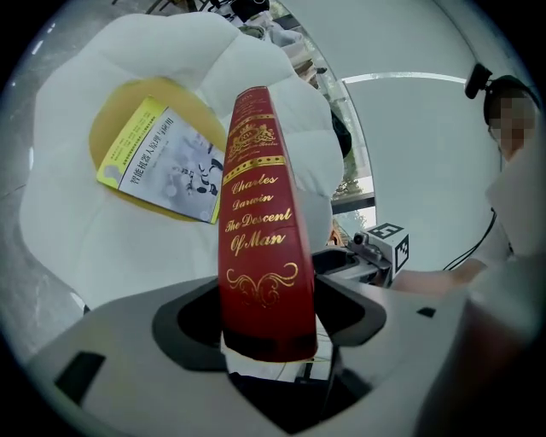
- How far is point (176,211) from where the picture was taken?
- 22.2 cm
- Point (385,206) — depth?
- 74.1 cm
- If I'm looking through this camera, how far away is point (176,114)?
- 20.0 cm
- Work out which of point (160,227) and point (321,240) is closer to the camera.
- point (160,227)
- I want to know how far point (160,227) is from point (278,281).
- 25.0 cm
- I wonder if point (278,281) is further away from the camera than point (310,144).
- nope
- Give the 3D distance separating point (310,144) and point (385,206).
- 78.8 cm
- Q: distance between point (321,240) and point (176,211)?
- 40.6 cm
